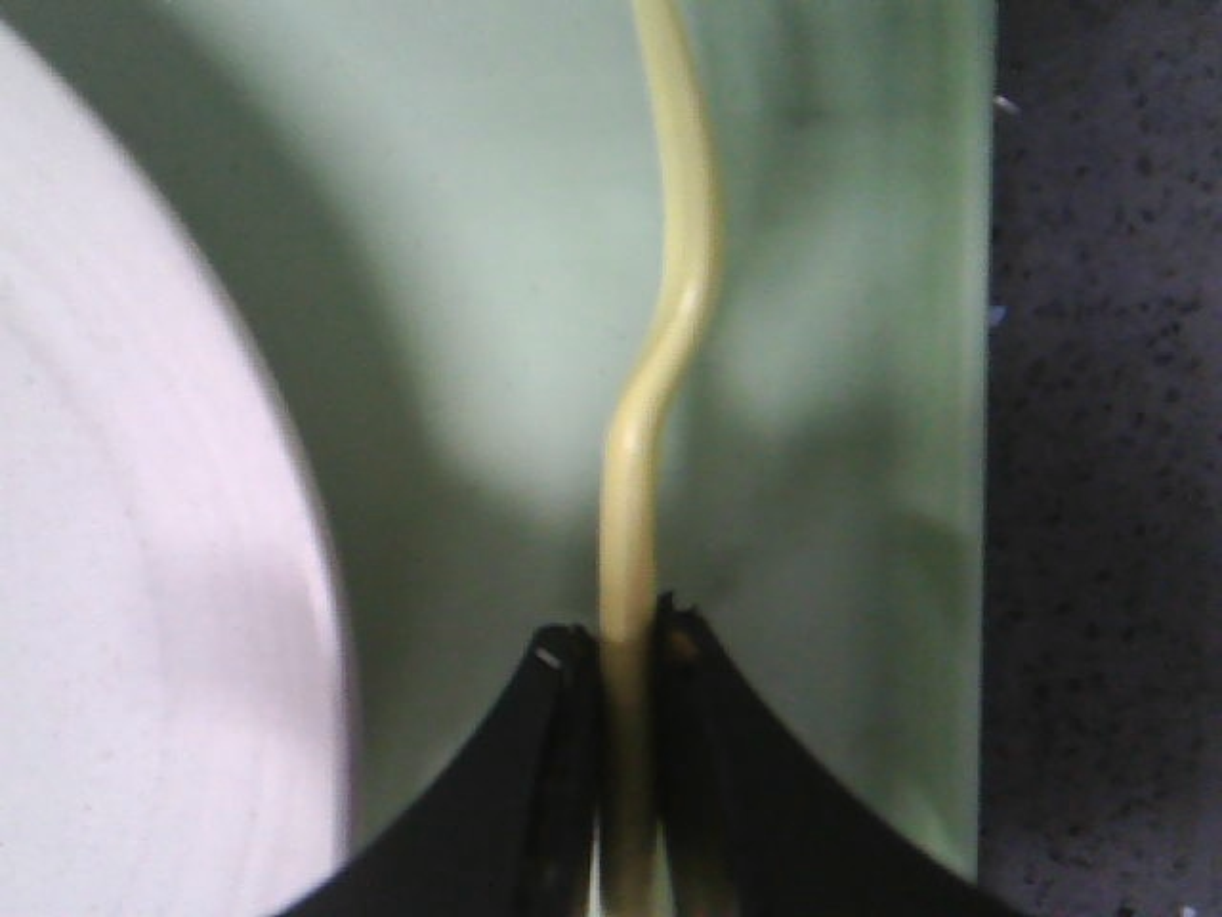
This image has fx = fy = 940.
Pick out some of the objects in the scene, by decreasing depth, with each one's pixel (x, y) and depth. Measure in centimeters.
white plate: [172, 705], 13.6 cm
light green tray: [436, 224], 12.9 cm

